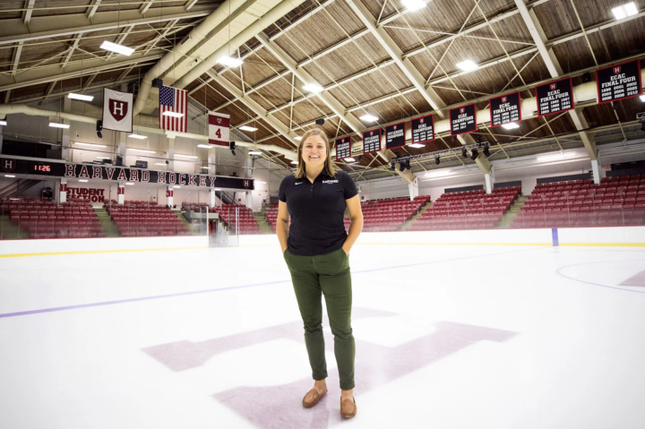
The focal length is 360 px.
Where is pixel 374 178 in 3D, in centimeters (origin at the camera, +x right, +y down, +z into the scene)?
(480, -328, 3253)

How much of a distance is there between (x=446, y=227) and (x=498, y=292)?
14.1m

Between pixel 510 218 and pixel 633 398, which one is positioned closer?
pixel 633 398

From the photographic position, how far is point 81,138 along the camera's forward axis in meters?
26.7

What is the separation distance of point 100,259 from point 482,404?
13444mm

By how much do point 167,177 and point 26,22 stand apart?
14.9 metres

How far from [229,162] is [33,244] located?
19.5 meters

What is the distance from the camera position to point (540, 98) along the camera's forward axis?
49.8ft

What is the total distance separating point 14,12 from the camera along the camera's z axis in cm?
1159

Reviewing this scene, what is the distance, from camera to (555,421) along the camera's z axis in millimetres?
1651

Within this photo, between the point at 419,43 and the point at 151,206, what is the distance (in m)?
19.0

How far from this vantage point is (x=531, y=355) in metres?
2.54

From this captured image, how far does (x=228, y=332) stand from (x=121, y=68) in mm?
24879

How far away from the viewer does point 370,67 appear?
18969mm

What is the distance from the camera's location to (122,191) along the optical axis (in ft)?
81.8

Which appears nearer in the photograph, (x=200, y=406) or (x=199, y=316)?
(x=200, y=406)

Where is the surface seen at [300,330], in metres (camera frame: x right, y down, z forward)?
(-0.21, 1.09, 3.34)

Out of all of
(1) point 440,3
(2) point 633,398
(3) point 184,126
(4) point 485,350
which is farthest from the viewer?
(3) point 184,126

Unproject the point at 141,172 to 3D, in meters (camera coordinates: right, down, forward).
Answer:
(-12.85, -3.00, 25.28)

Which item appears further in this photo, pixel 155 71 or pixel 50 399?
pixel 155 71

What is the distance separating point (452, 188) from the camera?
91.2 ft

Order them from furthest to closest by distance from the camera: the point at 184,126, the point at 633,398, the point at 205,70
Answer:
the point at 205,70, the point at 184,126, the point at 633,398

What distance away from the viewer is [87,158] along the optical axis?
2691cm
